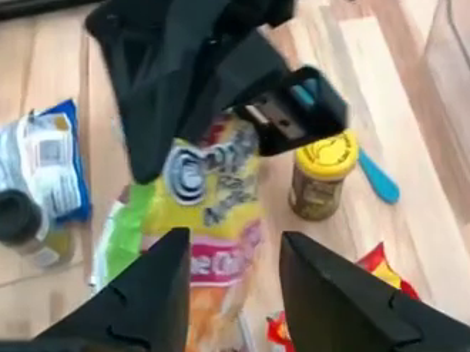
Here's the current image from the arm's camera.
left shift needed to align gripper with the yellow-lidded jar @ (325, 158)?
No.

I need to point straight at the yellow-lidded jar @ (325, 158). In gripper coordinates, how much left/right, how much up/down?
3.6 inches to the right; 2.5 inches down.

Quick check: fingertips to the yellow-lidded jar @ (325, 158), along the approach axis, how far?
9.7 inches.

